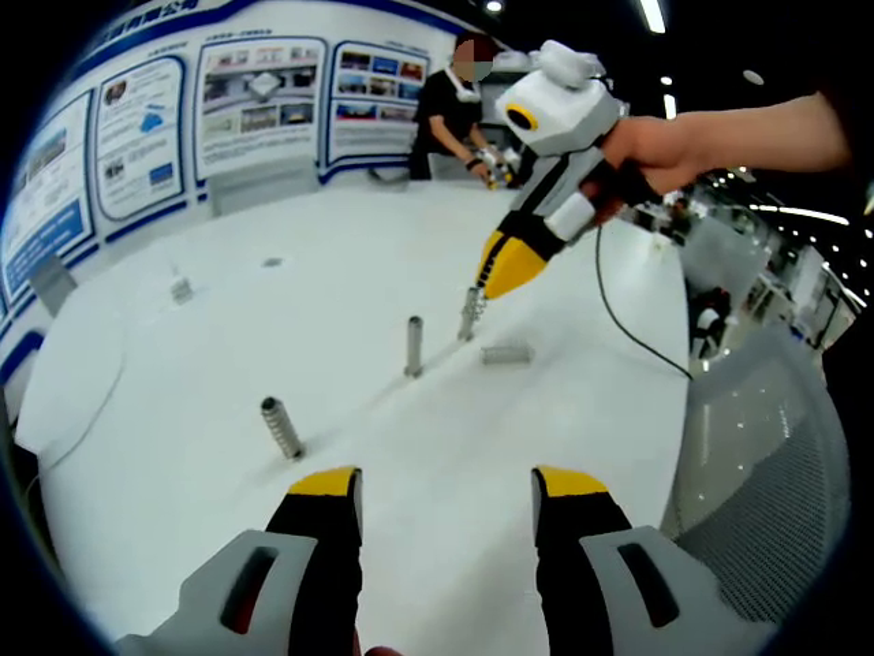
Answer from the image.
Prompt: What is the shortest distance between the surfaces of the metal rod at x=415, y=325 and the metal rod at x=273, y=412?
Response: 109 mm

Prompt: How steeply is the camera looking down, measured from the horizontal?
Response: 36 degrees

